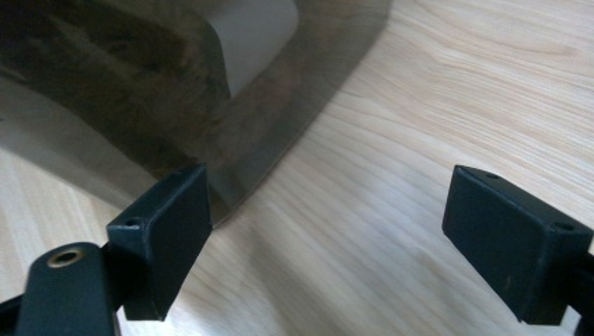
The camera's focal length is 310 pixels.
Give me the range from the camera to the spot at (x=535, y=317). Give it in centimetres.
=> 6.6 centimetres
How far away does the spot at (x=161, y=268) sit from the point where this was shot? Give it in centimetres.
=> 6.8 centimetres
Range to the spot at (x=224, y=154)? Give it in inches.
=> 5.1 inches
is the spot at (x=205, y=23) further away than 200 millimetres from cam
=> No
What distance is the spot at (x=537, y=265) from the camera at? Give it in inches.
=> 2.5 inches
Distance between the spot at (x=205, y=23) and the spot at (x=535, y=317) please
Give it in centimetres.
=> 12.2 centimetres
